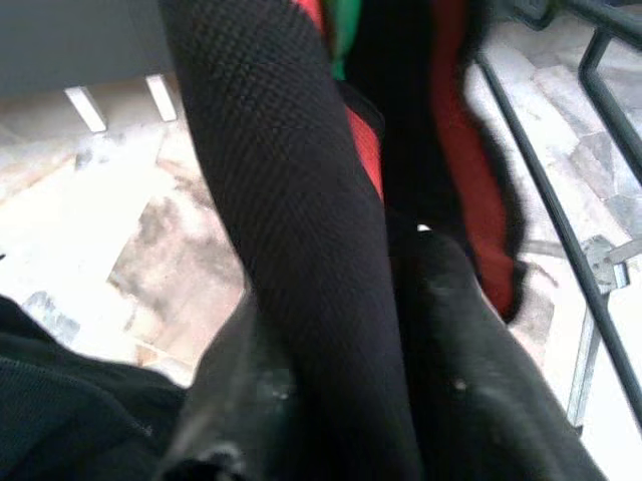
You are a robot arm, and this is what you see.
Given pixel (562, 165) and pixel (72, 317), return the one closer to the camera. Reply in plain English. Out of pixel (562, 165) and pixel (72, 317), closest to the camera is pixel (72, 317).
What's nearer the camera in this picture, pixel (166, 114) or pixel (617, 433)? Reply in plain English. Pixel (166, 114) and pixel (617, 433) differ in depth, and the closer of them is pixel (617, 433).
How far is pixel (210, 237) from where the picture was taken, in centimeters? Reply in plain English. As far as I can tell, pixel (210, 237) is 90.9 centimeters from the camera.
